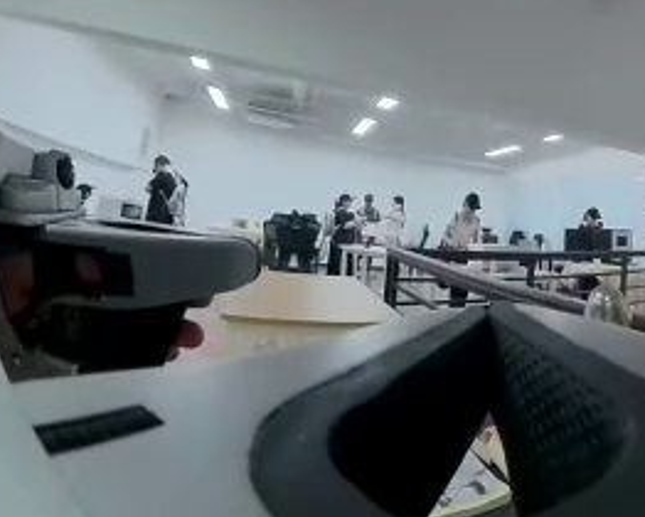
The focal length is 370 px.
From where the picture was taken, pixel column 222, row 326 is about 173 cm away.
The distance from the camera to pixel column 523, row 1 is 254 cm.
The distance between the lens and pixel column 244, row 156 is 725 cm.
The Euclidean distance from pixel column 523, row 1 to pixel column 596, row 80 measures 123 cm.
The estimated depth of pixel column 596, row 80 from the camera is 280 cm.
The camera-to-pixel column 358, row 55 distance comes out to 265 cm.
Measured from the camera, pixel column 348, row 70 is 267 cm away.
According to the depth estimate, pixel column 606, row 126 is 296 cm from the camera.
